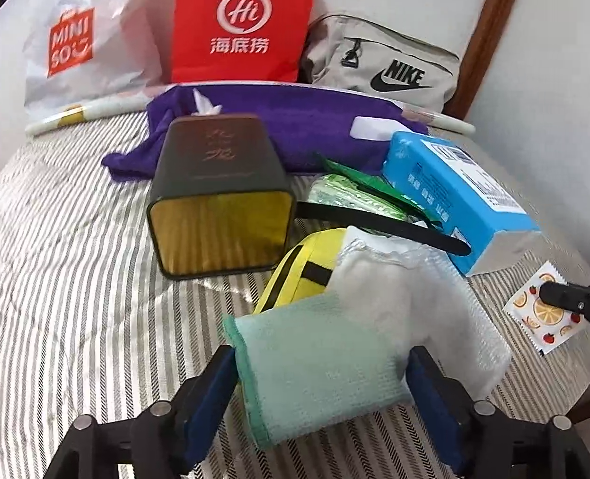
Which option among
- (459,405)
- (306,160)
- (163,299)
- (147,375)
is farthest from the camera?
(306,160)

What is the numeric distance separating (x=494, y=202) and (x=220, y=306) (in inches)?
8.79

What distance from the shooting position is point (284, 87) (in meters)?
0.41

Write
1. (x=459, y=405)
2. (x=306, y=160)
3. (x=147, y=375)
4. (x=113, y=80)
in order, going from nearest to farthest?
1. (x=459, y=405)
2. (x=147, y=375)
3. (x=306, y=160)
4. (x=113, y=80)

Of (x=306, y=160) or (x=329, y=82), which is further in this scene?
(x=329, y=82)

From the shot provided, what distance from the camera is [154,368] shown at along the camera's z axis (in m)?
0.13

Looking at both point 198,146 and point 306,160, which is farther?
point 306,160

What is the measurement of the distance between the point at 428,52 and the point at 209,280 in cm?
61.8

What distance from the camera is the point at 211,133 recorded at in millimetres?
190

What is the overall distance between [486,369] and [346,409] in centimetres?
12.1

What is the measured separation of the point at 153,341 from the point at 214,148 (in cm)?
12.0

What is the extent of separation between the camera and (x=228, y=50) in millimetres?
412

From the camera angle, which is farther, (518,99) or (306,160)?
(518,99)

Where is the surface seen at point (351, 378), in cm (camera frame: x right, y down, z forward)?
(2.3, 5.8, 10.9)

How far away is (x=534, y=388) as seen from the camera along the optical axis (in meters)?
0.14

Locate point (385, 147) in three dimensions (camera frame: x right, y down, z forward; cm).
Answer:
(9.4, -10.0, 29.0)

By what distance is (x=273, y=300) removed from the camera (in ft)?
0.51

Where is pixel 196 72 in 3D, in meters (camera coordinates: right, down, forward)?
(-0.175, -0.294, 0.425)

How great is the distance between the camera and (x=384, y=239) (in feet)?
0.53

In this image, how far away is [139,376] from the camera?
4.94 inches

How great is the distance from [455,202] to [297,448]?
0.21m

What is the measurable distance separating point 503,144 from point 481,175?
0.54 meters

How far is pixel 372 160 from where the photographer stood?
296 millimetres
